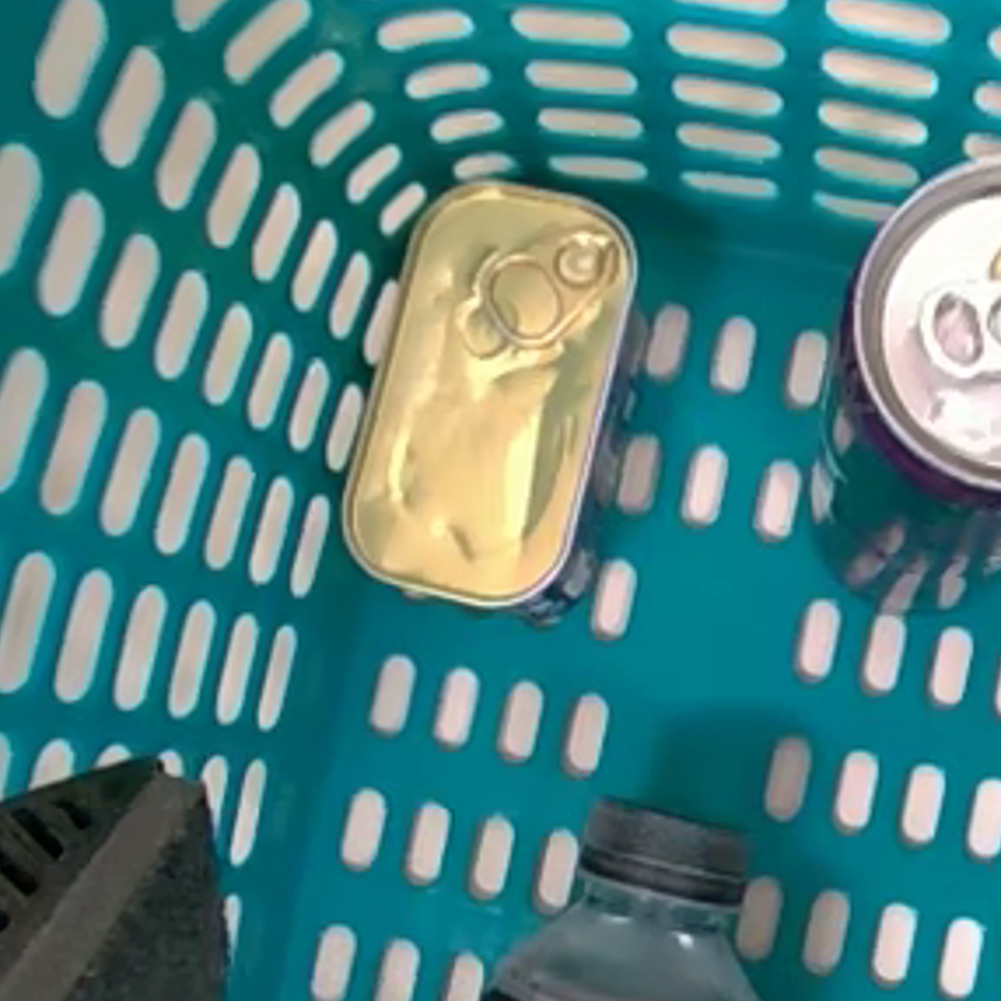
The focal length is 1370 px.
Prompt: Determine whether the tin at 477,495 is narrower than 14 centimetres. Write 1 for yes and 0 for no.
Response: 1

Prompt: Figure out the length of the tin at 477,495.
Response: 10.1 centimetres

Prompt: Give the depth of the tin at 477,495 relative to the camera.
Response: 32.3 centimetres

